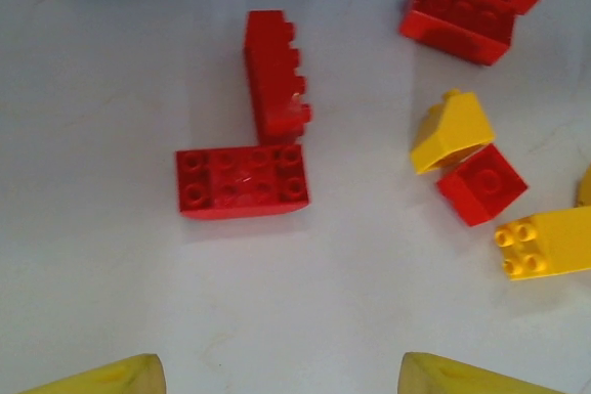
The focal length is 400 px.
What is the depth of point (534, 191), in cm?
23.9
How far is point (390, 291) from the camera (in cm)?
21.2
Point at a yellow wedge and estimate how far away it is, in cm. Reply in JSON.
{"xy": [451, 131], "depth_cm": 20.3}
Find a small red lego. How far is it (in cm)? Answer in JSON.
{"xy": [481, 184], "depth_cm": 21.0}
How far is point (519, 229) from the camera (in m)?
0.208
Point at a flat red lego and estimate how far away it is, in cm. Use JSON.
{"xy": [242, 181], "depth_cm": 19.2}
